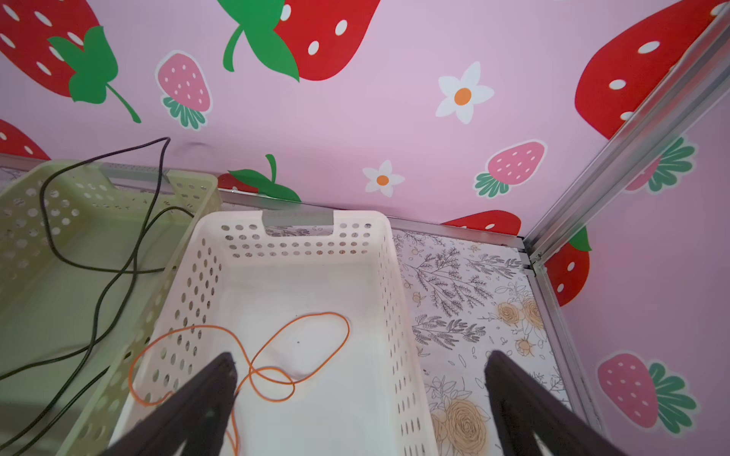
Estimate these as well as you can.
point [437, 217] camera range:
432 millimeters
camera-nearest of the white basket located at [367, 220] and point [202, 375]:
point [202, 375]
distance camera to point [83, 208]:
345 millimeters
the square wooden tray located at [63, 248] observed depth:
no square wooden tray visible
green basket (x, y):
[189, 185]
